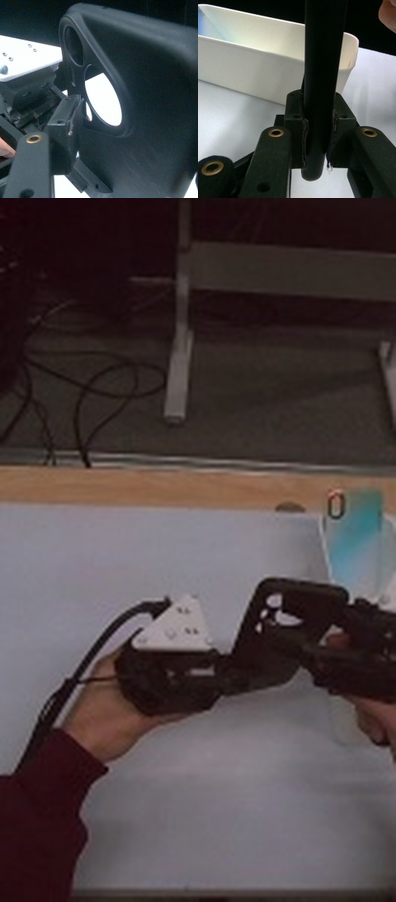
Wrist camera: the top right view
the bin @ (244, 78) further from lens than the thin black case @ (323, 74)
Yes
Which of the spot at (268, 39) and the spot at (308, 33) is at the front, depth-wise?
spot at (308, 33)
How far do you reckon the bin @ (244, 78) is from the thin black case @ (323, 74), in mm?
211
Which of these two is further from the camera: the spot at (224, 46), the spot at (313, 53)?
spot at (224, 46)
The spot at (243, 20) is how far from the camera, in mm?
298
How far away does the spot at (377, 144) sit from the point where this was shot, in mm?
66
